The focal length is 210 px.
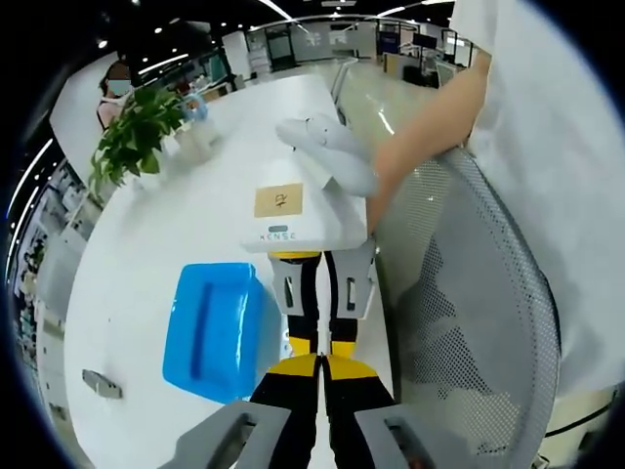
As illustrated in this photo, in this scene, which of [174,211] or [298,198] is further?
[174,211]

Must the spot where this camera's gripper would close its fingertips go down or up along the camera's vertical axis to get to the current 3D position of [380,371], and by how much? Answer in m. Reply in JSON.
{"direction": "down", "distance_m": 0.081}

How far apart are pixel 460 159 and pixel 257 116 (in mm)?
737

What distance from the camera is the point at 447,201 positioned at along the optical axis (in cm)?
21.2

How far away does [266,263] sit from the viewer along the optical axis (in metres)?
0.300

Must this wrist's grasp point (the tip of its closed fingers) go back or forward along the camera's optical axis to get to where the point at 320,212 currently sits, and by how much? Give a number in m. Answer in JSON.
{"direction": "back", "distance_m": 0.027}

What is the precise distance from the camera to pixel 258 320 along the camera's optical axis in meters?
0.248

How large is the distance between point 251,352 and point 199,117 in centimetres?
65.5

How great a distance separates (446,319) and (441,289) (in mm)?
36

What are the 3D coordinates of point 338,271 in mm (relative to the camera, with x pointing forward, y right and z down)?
(155, 11, 13)

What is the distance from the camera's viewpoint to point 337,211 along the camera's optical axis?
0.093m

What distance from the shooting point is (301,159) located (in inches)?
3.58

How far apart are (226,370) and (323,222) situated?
0.250 metres

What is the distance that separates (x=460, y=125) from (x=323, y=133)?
0.717ft

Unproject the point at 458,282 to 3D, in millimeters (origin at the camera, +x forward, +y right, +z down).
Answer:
(198, 154, 33)

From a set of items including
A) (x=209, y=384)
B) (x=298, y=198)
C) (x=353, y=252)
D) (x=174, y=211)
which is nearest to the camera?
(x=298, y=198)

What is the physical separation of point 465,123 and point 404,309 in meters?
0.261

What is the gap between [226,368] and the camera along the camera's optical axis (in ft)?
0.723

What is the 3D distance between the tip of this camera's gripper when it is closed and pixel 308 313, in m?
0.056

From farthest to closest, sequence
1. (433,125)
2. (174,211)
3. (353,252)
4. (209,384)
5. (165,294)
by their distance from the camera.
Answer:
(174,211) > (165,294) > (209,384) > (433,125) > (353,252)

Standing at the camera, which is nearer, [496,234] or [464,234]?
[496,234]

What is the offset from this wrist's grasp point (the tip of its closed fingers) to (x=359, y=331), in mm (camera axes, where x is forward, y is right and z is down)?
(121, 40, 36)

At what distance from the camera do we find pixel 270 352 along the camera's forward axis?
0.233 m

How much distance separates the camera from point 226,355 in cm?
23.0

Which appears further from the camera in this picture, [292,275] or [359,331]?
[359,331]

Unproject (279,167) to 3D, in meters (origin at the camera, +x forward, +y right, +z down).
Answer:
(0.092, -0.022, -0.042)

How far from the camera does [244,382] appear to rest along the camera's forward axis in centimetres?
18.3
